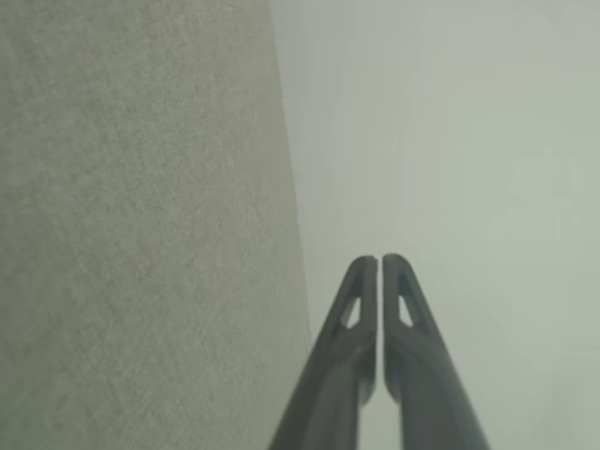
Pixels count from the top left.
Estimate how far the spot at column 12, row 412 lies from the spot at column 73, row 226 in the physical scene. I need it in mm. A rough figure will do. approximately 59 mm
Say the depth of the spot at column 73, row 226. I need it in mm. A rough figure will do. approximately 163 mm
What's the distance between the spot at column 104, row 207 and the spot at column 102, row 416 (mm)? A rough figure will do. approximately 79 mm
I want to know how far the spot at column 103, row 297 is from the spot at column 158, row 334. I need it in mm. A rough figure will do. approximately 38 mm
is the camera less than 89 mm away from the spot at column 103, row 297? no
